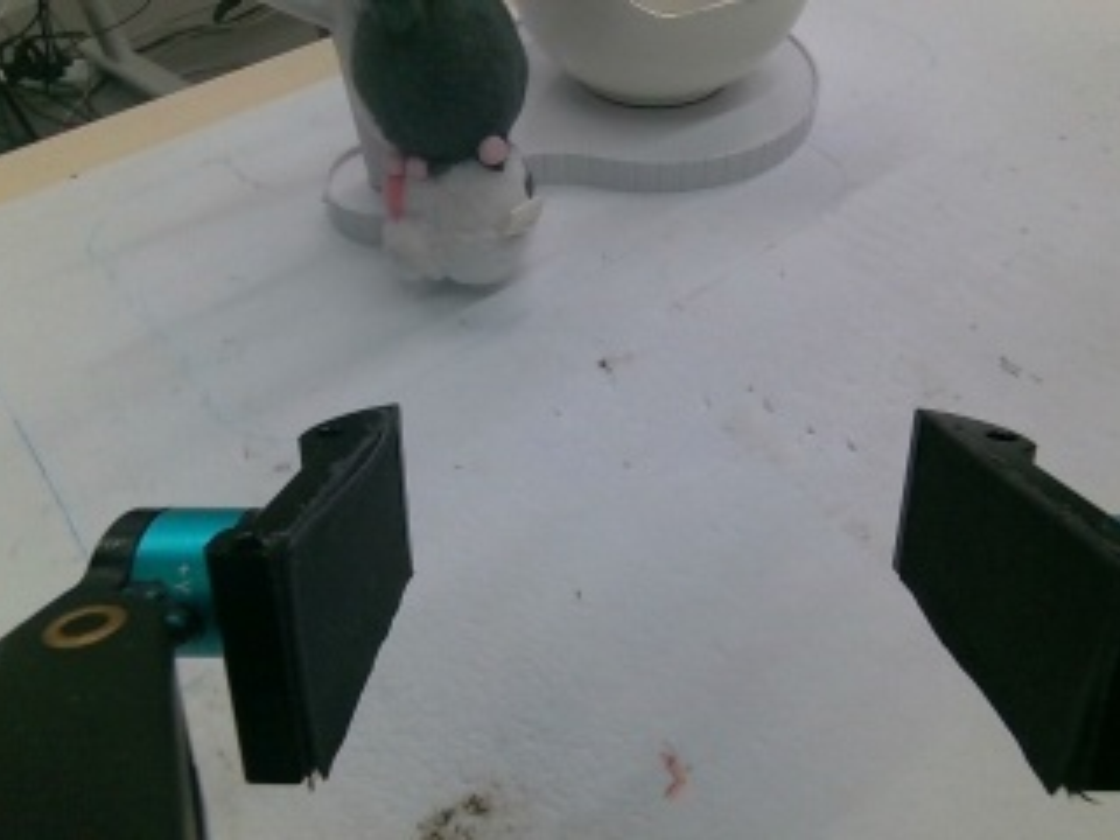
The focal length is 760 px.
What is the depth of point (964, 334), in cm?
28.1
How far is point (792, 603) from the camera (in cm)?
21.7
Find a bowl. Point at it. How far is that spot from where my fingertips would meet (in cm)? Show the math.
Where the fingertips would meet: pixel (646, 470), depth ≈ 11.4 cm
Bowl: pixel (649, 50), depth ≈ 31.1 cm
Ahead = object depth − fingertip depth = 31.1 − 11.4 = 19.7 cm
Right of the fingertips ≈ 1.8 cm
Down from the fingertips ≈ -15.9 cm
Straight-line distance = √(ahead² + right² + down²) = √(19.7² + 1.8² + (-15.9)²) = 25.4 cm
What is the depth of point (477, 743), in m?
0.193
